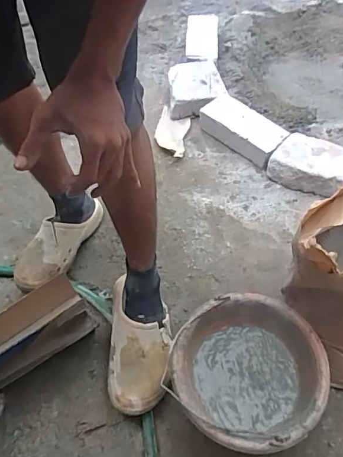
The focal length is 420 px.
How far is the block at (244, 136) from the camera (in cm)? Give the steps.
Edges: (206, 104), (274, 150)
Actual span ~ 24.0 cm
Span in pixels = sqrt((274 - 206)**2 + (150 - 104)**2) = 82 px
Distance = focal length * actual span / span in pixels = 420 * 24.0 / 82 = 122.9 cm
